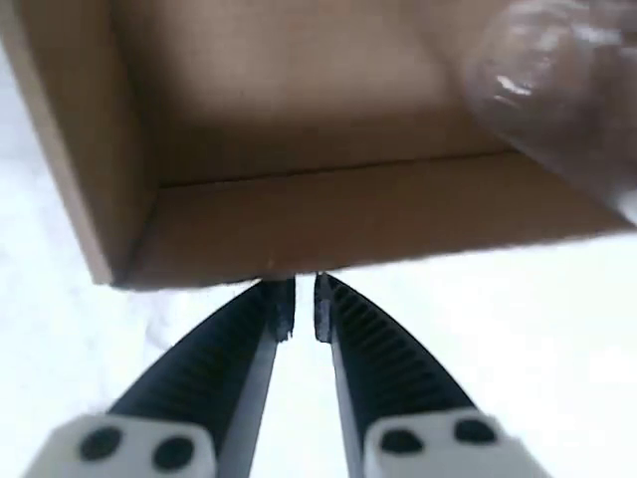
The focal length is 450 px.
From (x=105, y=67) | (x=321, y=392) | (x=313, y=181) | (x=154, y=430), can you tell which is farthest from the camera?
(x=321, y=392)

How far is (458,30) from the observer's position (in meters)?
0.131

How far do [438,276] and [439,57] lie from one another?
78 millimetres

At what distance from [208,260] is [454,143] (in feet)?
0.284

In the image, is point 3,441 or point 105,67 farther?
point 3,441

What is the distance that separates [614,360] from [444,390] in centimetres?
15.6

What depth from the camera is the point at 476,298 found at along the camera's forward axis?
0.582 ft

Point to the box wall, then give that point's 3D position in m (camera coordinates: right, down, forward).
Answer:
[328, 214], at (0.000, -0.007, 0.128)

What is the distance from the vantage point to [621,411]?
219 millimetres

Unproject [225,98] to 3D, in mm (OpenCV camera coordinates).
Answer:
(-30, -41, 130)

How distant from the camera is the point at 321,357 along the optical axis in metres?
0.182

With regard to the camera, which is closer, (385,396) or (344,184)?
(385,396)

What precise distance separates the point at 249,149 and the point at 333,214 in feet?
0.113

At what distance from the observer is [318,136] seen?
0.457 feet

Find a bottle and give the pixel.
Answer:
[567, 95]

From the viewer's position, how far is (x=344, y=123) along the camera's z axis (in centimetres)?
13.9

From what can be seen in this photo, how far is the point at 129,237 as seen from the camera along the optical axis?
0.372 feet

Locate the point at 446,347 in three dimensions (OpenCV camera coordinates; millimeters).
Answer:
(49, 45, 187)

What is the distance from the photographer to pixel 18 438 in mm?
177
